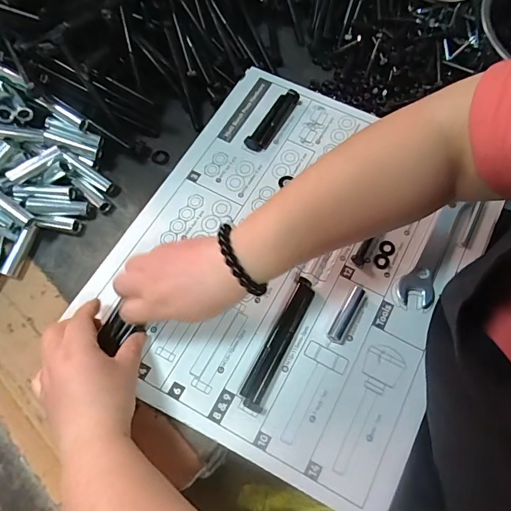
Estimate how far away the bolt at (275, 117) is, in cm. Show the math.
Edges: (297, 92), (250, 150)
Actual span ~ 8.5 cm
Span in pixels = sqrt((297 - 250)**2 + (150 - 92)**2) = 75 px
Focal length ~ 390 px
Depth = focal length * actual span / span in pixels = 390 * 8.5 / 75 = 44.2 cm
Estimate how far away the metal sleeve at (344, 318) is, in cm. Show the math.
Edges: (361, 287), (333, 342)
Actual span ~ 5.9 cm
Span in pixels = sqrt((361 - 333)**2 + (342 - 287)**2) = 62 px
Depth = focal length * actual span / span in pixels = 390 * 5.9 / 62 = 37.1 cm
